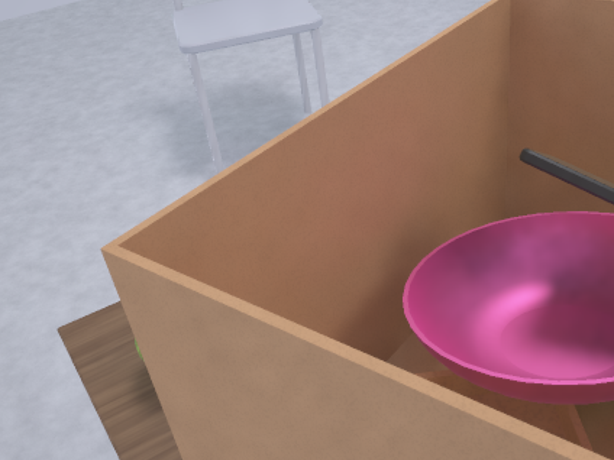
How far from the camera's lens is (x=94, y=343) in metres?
0.601

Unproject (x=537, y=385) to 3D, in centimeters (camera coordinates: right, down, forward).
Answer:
(11.1, 7.5, 33.0)

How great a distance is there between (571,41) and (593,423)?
0.899ft

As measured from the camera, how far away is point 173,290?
28.2cm

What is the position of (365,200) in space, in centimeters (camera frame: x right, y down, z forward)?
(3.7, -1.9, 44.6)

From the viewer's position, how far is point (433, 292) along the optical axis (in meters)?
0.452

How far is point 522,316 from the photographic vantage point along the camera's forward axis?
1.470ft

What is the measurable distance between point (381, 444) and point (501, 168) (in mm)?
405

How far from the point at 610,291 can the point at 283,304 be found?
0.214m

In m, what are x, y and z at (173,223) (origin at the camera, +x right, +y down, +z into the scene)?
(-0.061, -0.003, 0.327)

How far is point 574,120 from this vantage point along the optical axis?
21.38 inches

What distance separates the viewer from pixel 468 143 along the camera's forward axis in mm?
537

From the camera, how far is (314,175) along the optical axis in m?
0.399

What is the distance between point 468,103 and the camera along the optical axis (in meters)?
0.520

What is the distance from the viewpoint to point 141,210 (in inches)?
89.40

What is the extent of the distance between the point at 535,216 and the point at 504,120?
0.415 ft
